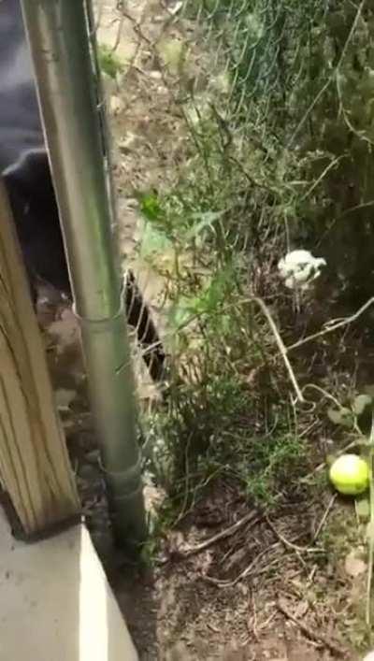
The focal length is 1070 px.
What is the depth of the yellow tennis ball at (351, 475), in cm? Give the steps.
Opposite edges: (349, 453), (349, 495)
True span ~ 7.0 cm
Span in the image = 495 - 453 = 42 px
Depth = focal length * true span / span in the image = 1070 * 7.0 / 42 = 178.3 cm
